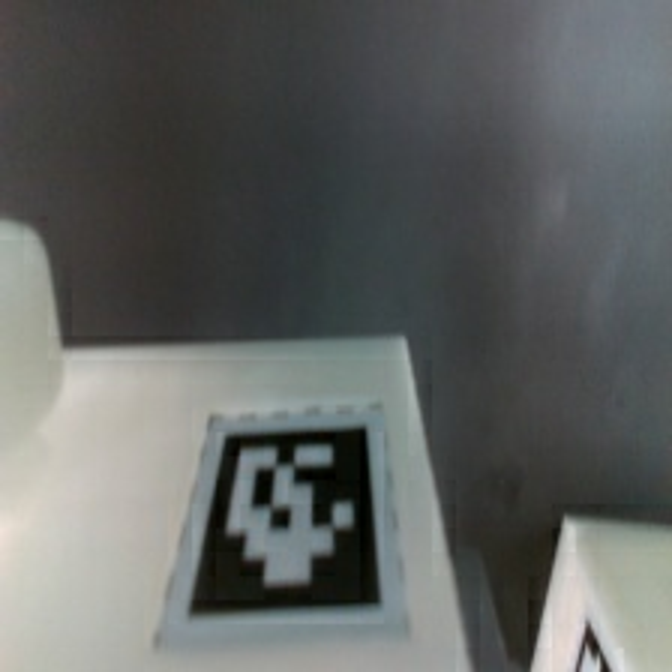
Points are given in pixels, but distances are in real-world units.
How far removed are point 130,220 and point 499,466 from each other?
0.133m

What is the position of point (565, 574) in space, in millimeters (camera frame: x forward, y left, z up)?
(181, -85, -52)

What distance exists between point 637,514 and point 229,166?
0.168m

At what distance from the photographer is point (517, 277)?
0.514ft

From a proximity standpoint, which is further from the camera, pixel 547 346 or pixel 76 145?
pixel 547 346

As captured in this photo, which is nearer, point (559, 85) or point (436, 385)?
point (559, 85)

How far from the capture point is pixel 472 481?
6.86 inches

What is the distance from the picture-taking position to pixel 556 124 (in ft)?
0.479

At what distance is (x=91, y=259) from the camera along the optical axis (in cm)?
14.2

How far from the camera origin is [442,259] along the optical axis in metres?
0.153

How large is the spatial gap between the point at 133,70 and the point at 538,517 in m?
0.162

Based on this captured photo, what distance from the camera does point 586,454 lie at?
0.176 m

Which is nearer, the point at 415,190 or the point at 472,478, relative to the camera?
the point at 415,190

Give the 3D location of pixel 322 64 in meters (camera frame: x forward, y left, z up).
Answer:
(0.136, 0.005, 0.043)

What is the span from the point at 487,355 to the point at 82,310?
13.1 cm

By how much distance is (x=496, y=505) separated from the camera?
17.8 cm

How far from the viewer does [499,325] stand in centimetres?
16.0

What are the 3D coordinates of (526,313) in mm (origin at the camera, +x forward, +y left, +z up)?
(160, -63, 3)

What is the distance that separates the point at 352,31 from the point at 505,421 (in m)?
0.093

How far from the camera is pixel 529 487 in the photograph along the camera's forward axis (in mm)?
177

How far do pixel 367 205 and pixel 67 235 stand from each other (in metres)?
0.089
